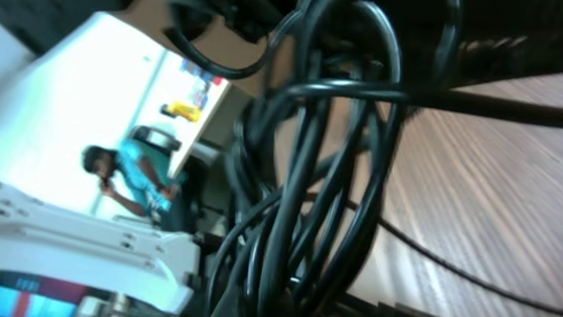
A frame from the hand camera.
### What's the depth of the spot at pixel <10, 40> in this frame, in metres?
0.189 metres

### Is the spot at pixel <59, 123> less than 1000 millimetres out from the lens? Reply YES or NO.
NO

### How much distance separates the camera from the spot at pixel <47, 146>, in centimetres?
254.3 centimetres

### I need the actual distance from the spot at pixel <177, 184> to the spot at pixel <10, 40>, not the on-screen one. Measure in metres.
2.243 metres

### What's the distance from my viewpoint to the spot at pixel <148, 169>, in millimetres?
2315 millimetres

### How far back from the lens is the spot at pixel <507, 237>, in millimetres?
284 millimetres

